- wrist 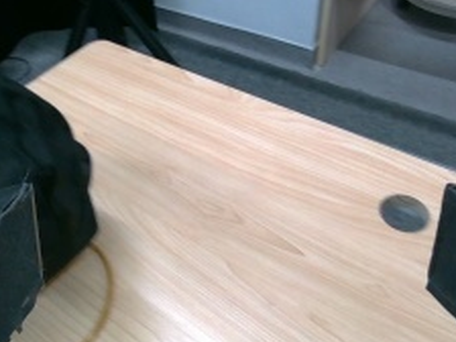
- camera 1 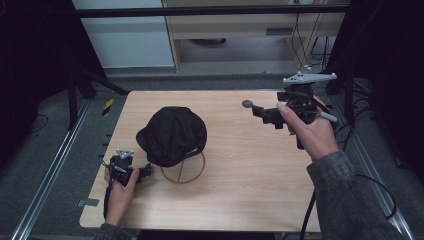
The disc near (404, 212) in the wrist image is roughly 52 mm across.
